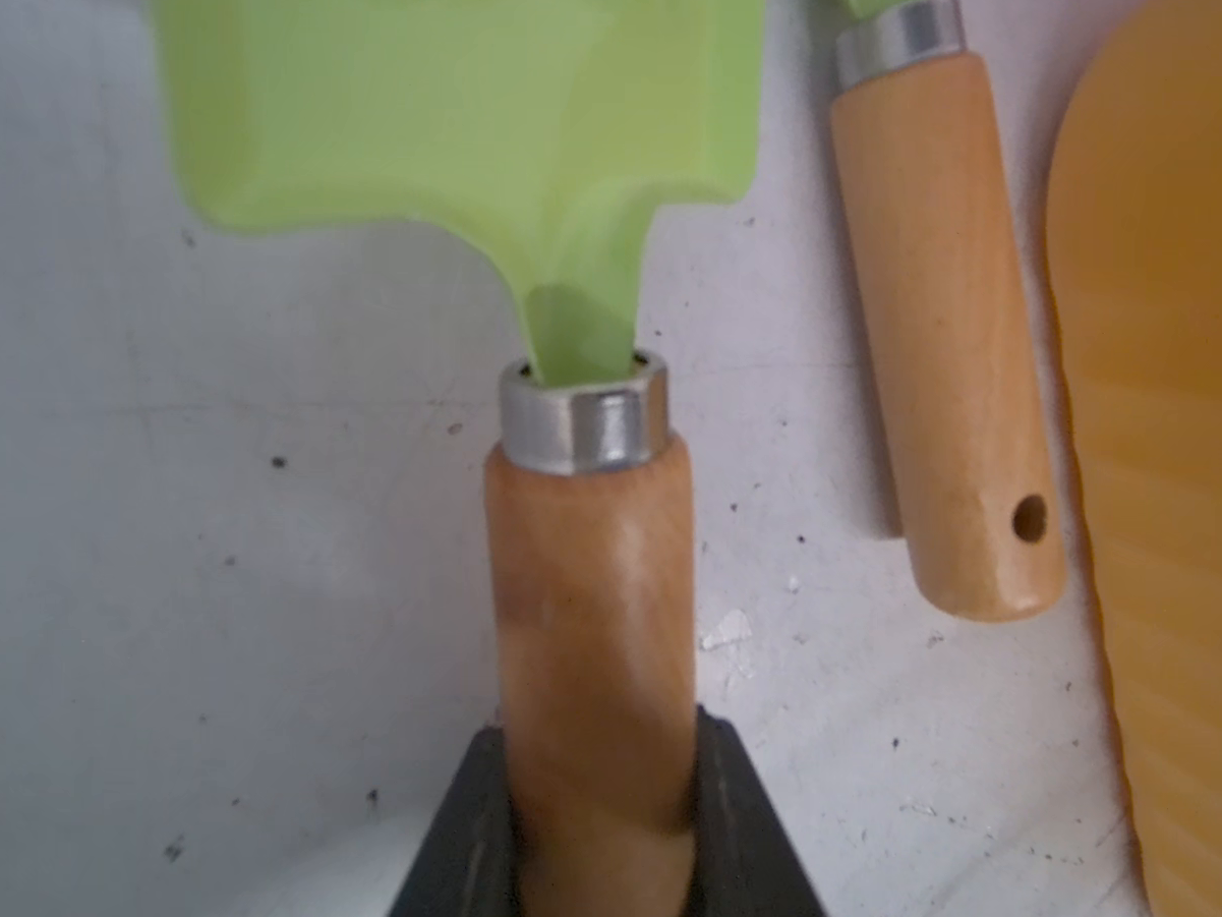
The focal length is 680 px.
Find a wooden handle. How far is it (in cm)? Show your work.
Pixel: (916, 138)
Endpoints: (904, 68), (994, 620)
Apparent span = √((994 - 904)² + (620 - 68)²) = 559 px
Actual span ≈ 7.9 cm
Distance = focal length · actual span / apparent span = 680 · 7.9 / 559 = 9.6 cm
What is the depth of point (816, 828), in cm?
12.7
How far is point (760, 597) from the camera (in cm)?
11.5
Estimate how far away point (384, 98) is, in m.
0.061
